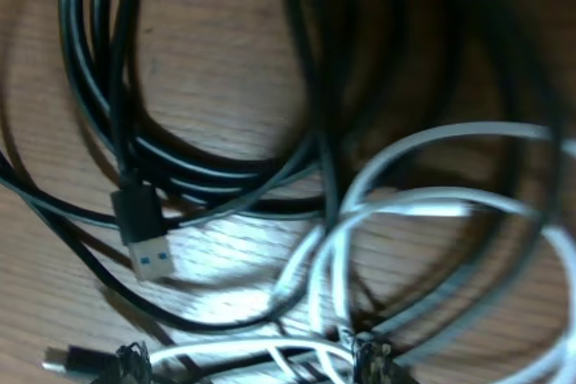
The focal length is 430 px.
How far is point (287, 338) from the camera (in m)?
0.15
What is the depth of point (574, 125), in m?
0.12
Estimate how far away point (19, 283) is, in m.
0.18
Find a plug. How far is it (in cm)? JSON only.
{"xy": [138, 215], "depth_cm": 13.5}
